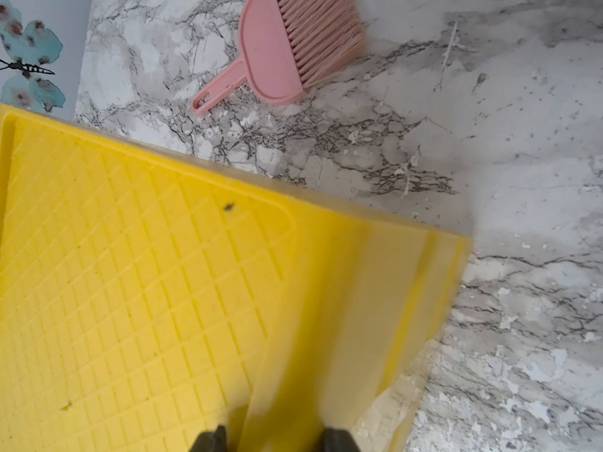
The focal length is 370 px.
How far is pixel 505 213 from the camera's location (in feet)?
0.870

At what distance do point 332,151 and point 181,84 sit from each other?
0.214m

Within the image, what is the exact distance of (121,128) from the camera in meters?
0.477

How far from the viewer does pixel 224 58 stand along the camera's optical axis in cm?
39.4

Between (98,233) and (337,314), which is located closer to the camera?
(337,314)

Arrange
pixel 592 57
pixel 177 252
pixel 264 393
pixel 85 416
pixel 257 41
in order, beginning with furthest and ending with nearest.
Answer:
pixel 257 41
pixel 592 57
pixel 85 416
pixel 177 252
pixel 264 393

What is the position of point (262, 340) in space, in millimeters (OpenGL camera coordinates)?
(-9, -25, -85)

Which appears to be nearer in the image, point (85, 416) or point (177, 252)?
point (177, 252)

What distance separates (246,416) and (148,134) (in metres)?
0.436

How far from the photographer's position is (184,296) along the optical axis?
10.0 cm

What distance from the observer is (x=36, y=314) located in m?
0.143

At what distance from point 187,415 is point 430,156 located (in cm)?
25.1

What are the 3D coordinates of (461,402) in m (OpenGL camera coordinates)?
(0.113, -0.118, -0.269)

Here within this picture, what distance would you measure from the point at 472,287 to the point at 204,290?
0.751 ft

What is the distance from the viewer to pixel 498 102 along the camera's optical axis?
0.892 ft

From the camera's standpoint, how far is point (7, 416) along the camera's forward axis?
155mm

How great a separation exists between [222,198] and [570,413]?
0.264 metres

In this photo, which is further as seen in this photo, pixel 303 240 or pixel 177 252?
pixel 177 252

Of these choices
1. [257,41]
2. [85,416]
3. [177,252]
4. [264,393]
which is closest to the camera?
[264,393]

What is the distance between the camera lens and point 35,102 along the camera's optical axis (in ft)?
1.802

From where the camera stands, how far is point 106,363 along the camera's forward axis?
0.386 ft

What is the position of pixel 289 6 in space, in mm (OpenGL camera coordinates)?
(-13, 188, -349)

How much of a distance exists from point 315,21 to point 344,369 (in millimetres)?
315
